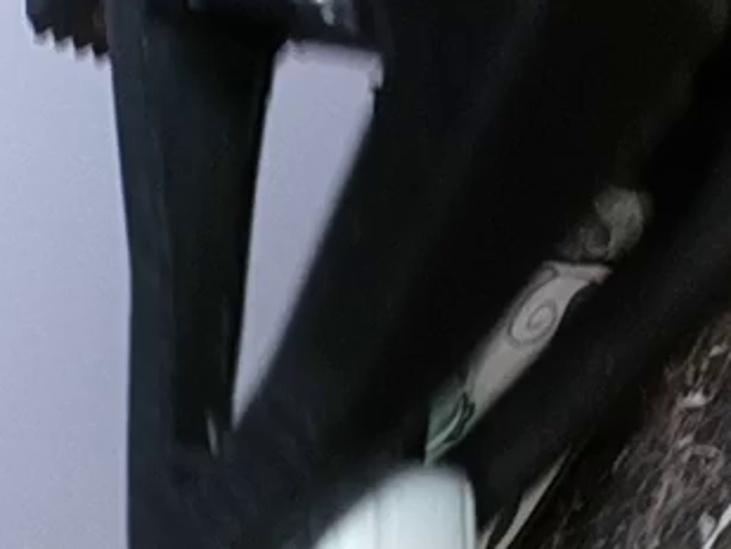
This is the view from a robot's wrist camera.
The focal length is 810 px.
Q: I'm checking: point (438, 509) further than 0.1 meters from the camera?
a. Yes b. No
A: b
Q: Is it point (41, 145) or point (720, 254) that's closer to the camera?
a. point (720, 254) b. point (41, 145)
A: a
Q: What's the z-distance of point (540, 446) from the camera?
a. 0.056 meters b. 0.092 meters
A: b
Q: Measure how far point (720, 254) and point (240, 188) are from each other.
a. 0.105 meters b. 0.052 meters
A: b
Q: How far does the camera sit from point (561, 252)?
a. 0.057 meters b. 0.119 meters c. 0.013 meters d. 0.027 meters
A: a
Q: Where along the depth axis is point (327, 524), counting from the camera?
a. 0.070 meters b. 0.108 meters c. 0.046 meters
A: a
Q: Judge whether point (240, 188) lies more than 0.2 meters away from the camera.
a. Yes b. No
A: b
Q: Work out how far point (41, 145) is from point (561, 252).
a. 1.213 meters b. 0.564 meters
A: b
